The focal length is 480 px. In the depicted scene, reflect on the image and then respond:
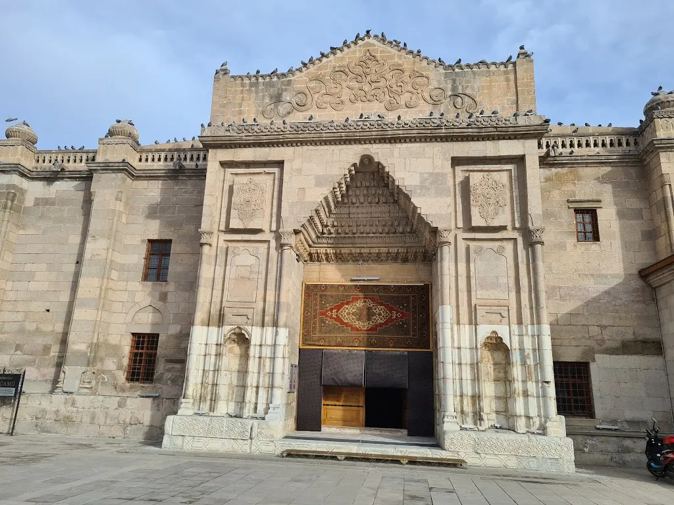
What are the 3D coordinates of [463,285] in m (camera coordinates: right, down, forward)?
(2.98, 0.79, 11.38)

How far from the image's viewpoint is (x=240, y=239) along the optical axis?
40.4ft

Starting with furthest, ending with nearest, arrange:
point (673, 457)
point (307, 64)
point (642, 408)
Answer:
point (307, 64) → point (642, 408) → point (673, 457)

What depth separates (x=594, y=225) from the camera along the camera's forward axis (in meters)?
13.1

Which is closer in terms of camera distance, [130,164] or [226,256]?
[226,256]

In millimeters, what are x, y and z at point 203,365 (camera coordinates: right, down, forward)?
(-3202, 2727, 11570)

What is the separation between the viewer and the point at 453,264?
11539 millimetres

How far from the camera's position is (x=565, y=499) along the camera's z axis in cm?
734

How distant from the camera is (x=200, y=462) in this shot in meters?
9.38

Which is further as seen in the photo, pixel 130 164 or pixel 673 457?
pixel 130 164

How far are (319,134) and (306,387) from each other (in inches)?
265

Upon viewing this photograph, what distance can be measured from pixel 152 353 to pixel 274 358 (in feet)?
14.5

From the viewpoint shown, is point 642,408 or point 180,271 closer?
point 642,408

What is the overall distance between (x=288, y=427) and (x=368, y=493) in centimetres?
501

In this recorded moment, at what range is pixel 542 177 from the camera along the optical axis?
44.4 ft

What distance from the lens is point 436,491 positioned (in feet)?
24.6

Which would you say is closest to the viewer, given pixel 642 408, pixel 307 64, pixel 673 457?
pixel 673 457

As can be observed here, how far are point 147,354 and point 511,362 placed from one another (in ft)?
31.9

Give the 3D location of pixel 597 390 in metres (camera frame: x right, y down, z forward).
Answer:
(6.45, 3.42, 11.90)

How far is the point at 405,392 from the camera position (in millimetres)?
14875

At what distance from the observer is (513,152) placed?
1183 cm

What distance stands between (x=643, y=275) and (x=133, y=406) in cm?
1368

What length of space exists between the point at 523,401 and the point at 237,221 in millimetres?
7943
